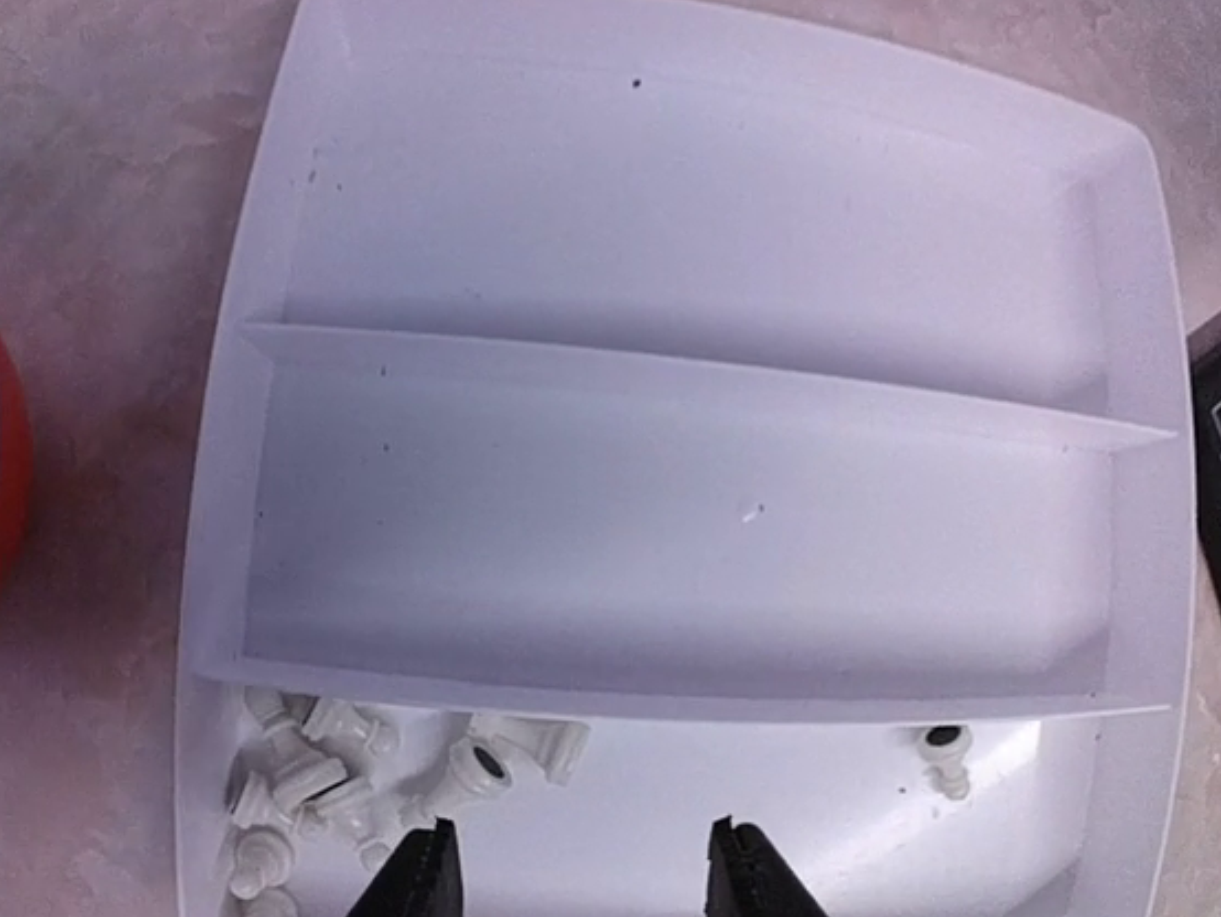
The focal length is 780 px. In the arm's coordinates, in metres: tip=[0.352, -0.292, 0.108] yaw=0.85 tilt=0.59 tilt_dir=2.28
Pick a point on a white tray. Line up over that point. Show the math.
White tray: pixel (631, 461)
Spot straight below the gripper: (548, 735)
Gap right in the image: about 0.023 m
Gap up in the image: about 0.067 m
Image right, in the arm's axes = (cos(yaw), sin(yaw)) = (cos(0.85), sin(0.85)) = (0.660, 0.751)
Image up, in the arm's axes = (-sin(yaw), cos(yaw)) = (-0.751, 0.660)
Move = gap right * image right + gap up * image up = 0.023 * (0.660, 0.751) + 0.067 * (-0.751, 0.660) = (-0.035, 0.061) m
New position = tip + move = (0.352, -0.292) + (-0.035, 0.061) = (0.317, -0.231) m
Length of the move = sqrt((-0.035)^2 + 0.061^2) = 0.070 m
Lined up to begin with (within 0.02 m)? 0.070 >= 0.02, so no
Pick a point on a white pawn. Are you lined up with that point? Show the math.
White pawn: pixel (269, 915)
Spot straight below the gripper: (548, 735)
Gap right in the image: about -0.074 m
Gap up in the image: about -0.050 m
Image right, in the arm's axes = (cos(yaw), sin(yaw)) = (cos(0.85), sin(0.85)) = (0.660, 0.751)
Image up, in the arm's axes = (-sin(yaw), cos(yaw)) = (-0.751, 0.660)
Move = gap right * image right + gap up * image up = -0.074 * (0.660, 0.751) + (-0.050) * (-0.751, 0.660) = (-0.011, -0.089) m
New position = tip + move = (0.352, -0.292) + (-0.011, -0.089) = (0.341, -0.381) m
Length of the move = sqrt((-0.011)^2 + (-0.089)^2) = 0.090 m
Lined up (within 0.02 m)? 0.090 >= 0.02, so no
